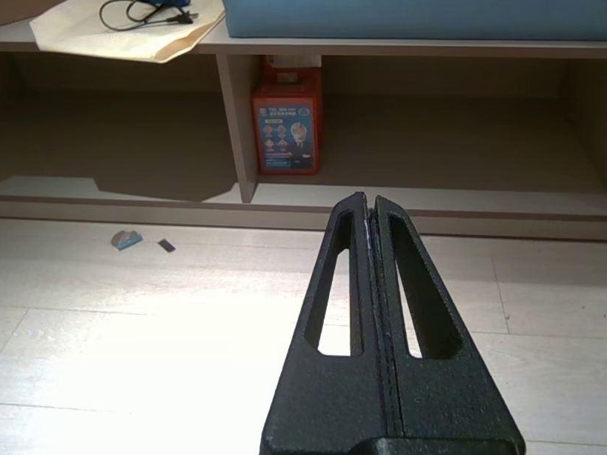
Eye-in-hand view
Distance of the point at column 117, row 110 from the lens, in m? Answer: 1.361
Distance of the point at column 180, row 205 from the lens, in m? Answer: 1.084
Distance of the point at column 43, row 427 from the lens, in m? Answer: 0.795
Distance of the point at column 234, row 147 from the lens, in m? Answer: 0.971
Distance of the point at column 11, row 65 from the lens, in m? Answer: 1.427
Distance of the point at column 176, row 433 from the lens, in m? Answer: 0.770
